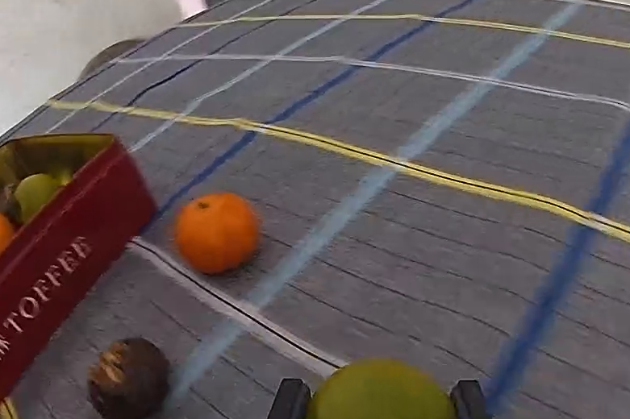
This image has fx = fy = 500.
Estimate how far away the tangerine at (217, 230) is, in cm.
21.2
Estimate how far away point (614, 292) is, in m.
0.168
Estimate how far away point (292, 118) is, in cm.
30.8
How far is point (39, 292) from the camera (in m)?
0.196
